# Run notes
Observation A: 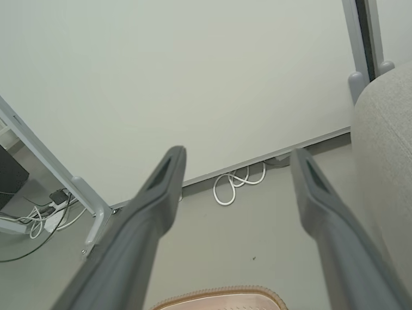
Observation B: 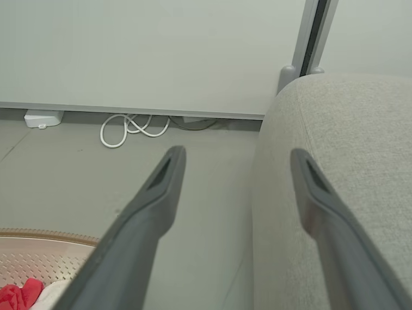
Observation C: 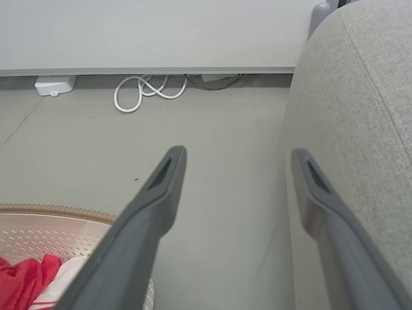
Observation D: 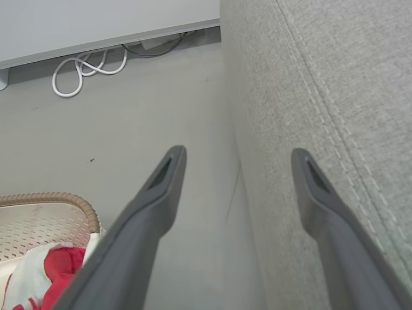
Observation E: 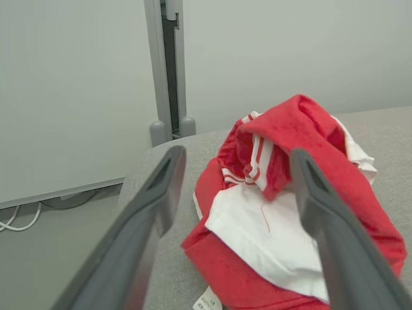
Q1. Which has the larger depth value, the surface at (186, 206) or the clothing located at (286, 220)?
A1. The surface at (186, 206)

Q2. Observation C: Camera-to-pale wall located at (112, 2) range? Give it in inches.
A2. Approx. 23.1 in

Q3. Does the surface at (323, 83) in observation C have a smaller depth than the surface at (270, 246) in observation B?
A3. Yes

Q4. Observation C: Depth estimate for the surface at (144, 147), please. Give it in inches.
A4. Approx. 24.9 in

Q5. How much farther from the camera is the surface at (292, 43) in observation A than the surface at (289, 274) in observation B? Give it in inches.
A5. 15.7 in

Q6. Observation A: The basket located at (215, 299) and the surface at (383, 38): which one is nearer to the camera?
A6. The basket located at (215, 299)

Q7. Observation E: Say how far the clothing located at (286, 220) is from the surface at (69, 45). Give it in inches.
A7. Approx. 21.6 in

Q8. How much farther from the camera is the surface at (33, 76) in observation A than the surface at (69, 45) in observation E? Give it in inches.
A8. 8.9 in

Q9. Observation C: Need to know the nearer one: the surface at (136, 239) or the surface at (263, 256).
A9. The surface at (136, 239)

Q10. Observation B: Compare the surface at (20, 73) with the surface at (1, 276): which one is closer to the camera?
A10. The surface at (1, 276)

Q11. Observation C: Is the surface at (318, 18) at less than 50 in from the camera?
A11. Yes

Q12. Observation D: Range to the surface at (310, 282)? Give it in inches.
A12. Approx. 4.6 in

